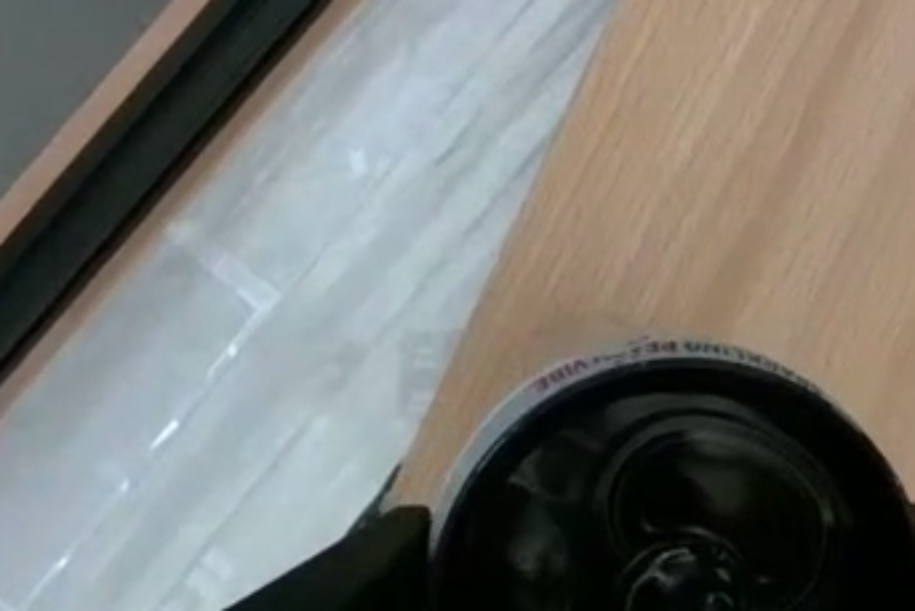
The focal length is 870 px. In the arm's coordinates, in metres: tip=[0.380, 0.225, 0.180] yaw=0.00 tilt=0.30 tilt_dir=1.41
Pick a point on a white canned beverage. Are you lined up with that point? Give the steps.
White canned beverage: at (673, 609)
Going straight down, the gripper lands at: (650, 539)
Gap right in the picture ≈ 0.000 m
Gap up in the picture ≈ -0.004 m
Picture right, in the arm's axes = (cos(yaw), sin(yaw)) = (cos(0.00), sin(0.00)) = (1.000, 0.000)
Picture up, in the arm's axes = (-sin(yaw), cos(yaw)) = (0.000, 1.000)
Move = gap right * picture right + gap up * picture up = 0.000 * (1.000, 0.000) + (-0.004) * (0.000, 1.000) = (0.000, -0.004) m
Goal = tip + move = (0.380, 0.225) + (0.000, -0.004) = (0.380, 0.221) m
Length of the move = sqrt(0.000^2 + (-0.004)^2) = 0.004 m
Lined up (within 0.02 m)? 0.004 < 0.02, so yes
